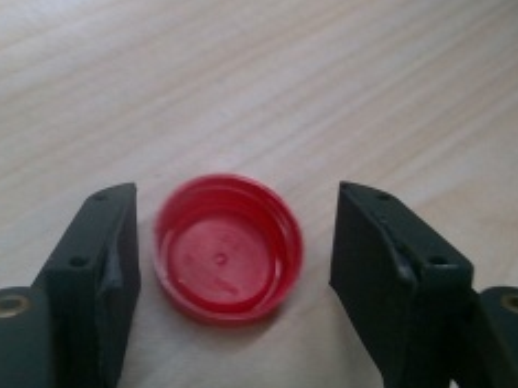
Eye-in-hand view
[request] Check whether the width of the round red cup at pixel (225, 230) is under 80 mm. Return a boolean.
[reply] True
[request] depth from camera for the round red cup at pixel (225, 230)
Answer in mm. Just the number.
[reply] 116
